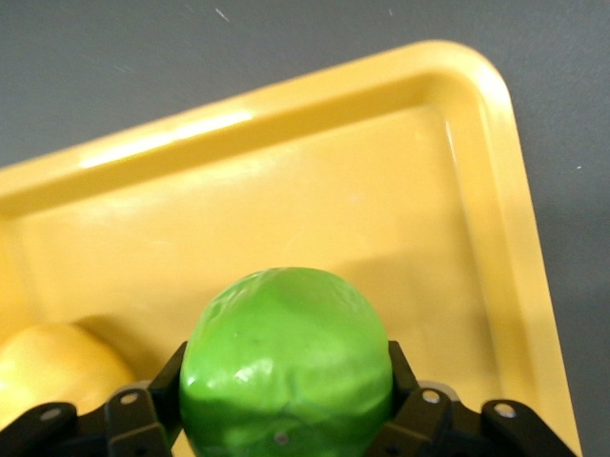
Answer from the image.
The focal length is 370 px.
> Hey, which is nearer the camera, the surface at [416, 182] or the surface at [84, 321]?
the surface at [416, 182]
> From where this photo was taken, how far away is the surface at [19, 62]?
22.9 centimeters
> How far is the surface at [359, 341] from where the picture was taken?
12.9 centimeters
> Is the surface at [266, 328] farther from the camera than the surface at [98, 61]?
no
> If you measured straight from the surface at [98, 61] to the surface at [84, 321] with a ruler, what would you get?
16.6 centimeters
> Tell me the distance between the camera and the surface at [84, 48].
22.3 centimeters
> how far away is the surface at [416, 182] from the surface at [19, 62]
25.5 centimeters
